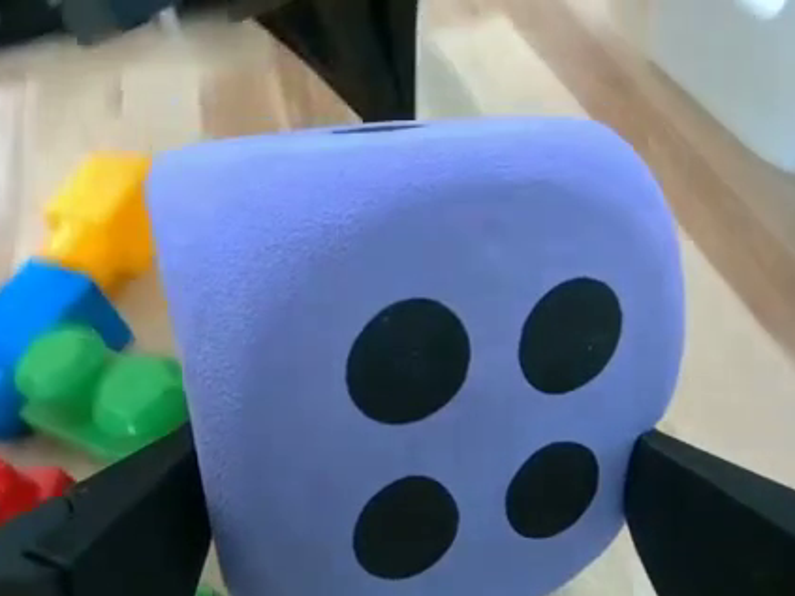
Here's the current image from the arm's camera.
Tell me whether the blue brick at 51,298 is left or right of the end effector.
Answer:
Left
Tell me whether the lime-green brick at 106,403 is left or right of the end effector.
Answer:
Left
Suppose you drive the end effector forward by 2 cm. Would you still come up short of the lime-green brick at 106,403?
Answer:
Yes
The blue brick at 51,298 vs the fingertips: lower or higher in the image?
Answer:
Higher
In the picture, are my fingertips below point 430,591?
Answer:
No
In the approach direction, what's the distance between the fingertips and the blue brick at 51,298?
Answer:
9.5 cm
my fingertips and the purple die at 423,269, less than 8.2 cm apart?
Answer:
Yes
